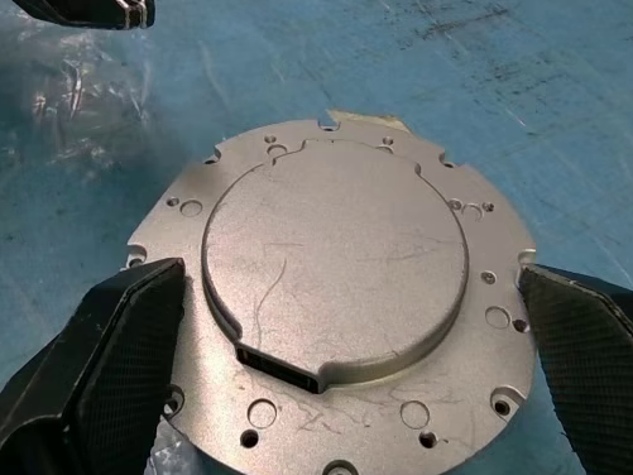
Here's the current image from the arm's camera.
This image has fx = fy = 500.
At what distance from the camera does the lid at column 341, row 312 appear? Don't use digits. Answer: four inches
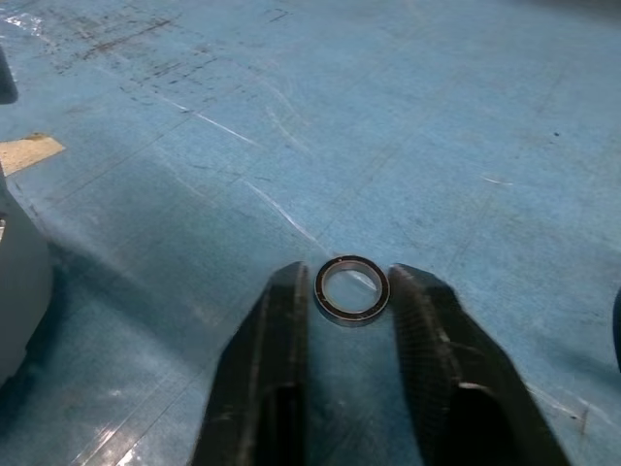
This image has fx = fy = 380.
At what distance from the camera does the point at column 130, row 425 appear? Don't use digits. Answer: three inches
